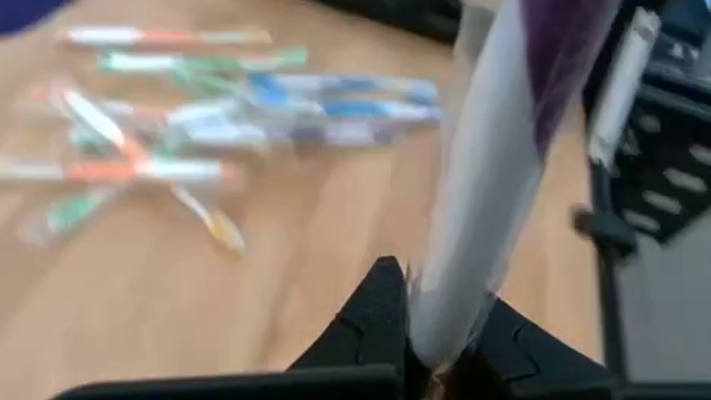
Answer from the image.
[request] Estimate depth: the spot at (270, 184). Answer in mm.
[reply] Somewhere near 387 mm.
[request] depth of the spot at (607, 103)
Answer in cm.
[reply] I'd estimate 47.9 cm.
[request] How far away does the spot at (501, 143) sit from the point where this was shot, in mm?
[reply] Somewhere near 58 mm.
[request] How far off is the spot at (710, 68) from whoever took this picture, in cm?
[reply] It's about 163.1 cm away.
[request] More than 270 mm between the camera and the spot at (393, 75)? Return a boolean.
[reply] true
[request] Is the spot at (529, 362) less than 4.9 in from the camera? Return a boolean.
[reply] true
